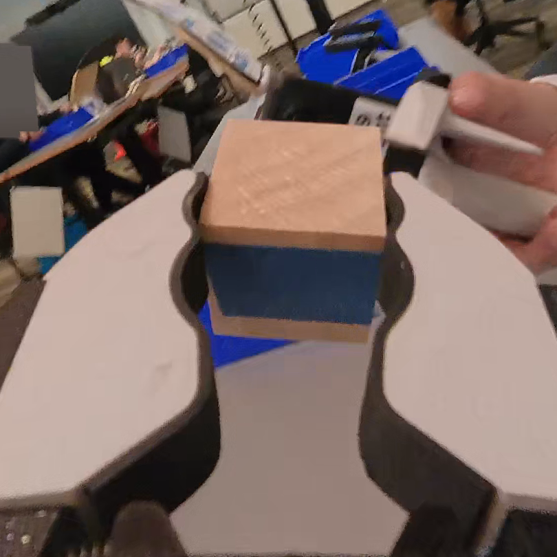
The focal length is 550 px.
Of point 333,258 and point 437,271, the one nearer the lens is point 437,271.
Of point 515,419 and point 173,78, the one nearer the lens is point 515,419.
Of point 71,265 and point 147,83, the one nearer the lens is point 71,265.
